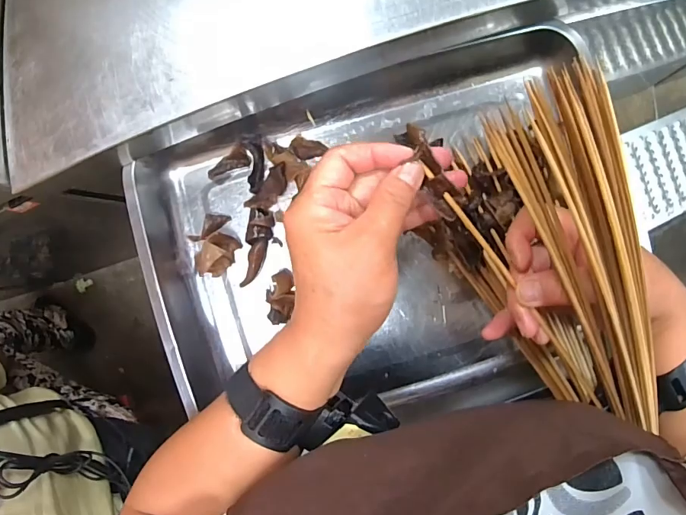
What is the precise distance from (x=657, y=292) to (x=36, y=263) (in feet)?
4.065

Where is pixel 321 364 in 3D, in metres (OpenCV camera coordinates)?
(-0.012, 0.059, 0.255)

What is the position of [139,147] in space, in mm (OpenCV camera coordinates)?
(-167, -83, 349)

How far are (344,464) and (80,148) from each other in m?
0.281

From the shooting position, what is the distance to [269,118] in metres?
0.388

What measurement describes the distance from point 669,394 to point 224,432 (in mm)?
302

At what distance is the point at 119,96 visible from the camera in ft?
0.969

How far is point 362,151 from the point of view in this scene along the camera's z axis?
0.258 meters

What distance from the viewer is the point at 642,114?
97.8 centimetres

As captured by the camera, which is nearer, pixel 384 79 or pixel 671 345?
pixel 671 345

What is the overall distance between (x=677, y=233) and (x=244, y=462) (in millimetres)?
1149

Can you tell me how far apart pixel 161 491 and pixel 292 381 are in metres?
0.131

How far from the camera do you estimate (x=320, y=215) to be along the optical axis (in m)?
0.248

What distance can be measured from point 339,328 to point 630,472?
17.6 cm

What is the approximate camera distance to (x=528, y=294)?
261 millimetres

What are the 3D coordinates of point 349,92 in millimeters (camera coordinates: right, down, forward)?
(4, -137, 374)

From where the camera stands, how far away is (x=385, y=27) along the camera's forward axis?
0.876ft

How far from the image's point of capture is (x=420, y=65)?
362 mm

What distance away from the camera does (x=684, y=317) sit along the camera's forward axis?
0.831 ft
